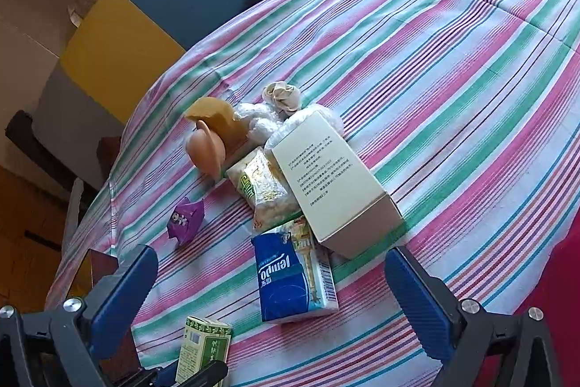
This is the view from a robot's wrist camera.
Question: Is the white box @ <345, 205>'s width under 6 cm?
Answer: Yes.

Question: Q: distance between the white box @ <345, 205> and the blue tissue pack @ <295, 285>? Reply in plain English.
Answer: Just about 6.7 cm.

